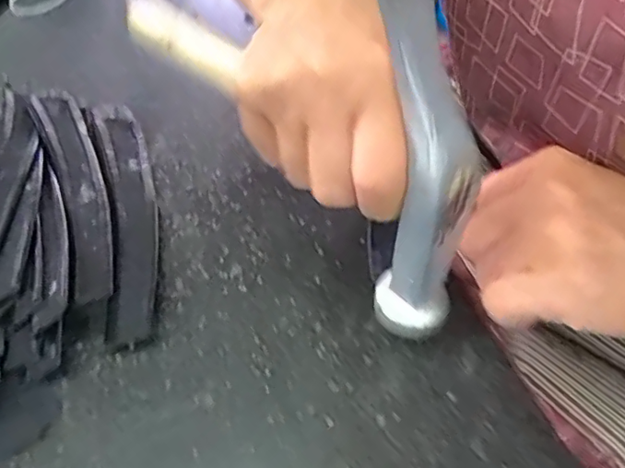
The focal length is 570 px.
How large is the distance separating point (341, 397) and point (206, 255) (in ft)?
0.330

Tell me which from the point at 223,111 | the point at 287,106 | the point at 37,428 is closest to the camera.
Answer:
the point at 287,106

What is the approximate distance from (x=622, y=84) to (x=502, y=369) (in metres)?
0.123

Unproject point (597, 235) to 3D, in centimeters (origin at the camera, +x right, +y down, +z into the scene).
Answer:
(10.2, 0.0, 20.5)

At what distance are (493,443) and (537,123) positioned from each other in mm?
150

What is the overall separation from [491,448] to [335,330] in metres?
0.078

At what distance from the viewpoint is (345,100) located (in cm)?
19.6

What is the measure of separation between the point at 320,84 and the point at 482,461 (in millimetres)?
148

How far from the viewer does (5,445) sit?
222 millimetres

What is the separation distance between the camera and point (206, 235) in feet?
0.960

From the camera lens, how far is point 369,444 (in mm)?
217

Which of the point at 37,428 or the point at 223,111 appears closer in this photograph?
the point at 37,428

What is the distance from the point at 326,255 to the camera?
278 mm

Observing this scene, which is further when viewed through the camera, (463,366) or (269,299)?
(269,299)

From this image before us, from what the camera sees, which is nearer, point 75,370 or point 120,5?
point 75,370

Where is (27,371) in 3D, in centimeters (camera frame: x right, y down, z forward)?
(-11.9, 5.7, 23.9)

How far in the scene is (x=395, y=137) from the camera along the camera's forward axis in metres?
0.192

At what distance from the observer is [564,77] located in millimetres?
246

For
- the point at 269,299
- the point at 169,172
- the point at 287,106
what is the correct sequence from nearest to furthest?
the point at 287,106, the point at 269,299, the point at 169,172

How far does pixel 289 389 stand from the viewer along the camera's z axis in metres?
0.234

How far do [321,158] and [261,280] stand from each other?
0.290 ft

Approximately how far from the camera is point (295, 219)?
297 millimetres

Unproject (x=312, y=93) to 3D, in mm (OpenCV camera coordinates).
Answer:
(0, -49, 199)
